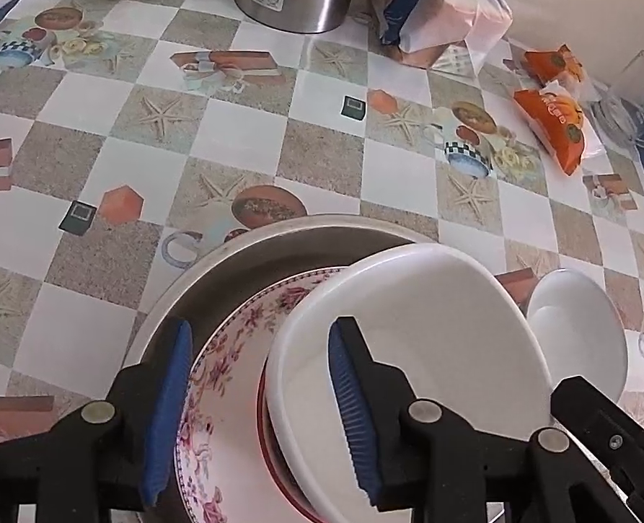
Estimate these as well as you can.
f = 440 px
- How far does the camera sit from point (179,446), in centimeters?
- 18.0 centimeters
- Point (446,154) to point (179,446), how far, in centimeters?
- 32.2 centimeters
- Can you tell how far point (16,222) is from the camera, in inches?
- 9.9 inches
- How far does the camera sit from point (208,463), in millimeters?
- 194 millimeters
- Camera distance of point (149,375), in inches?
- 3.7 inches
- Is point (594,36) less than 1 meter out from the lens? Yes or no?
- Yes
